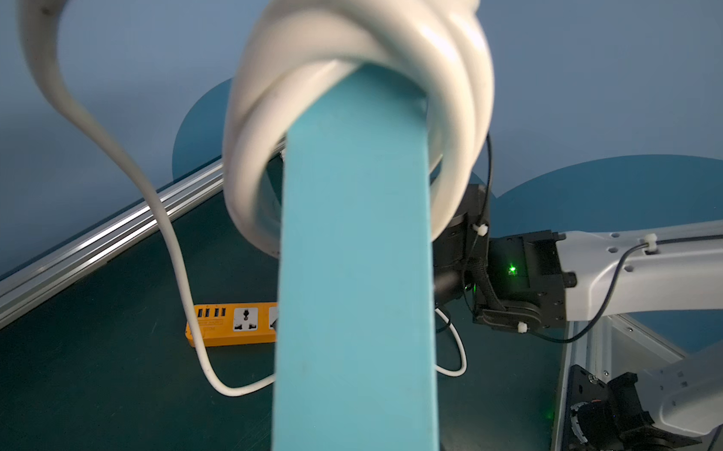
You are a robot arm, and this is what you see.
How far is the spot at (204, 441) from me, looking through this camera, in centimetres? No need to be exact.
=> ~33 cm
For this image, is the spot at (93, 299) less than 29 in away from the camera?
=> yes
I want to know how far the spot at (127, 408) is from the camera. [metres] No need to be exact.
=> ~0.33 m
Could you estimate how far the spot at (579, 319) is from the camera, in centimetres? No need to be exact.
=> ~24 cm
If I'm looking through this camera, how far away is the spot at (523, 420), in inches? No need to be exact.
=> ~18 in
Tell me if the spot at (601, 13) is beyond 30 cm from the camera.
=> yes
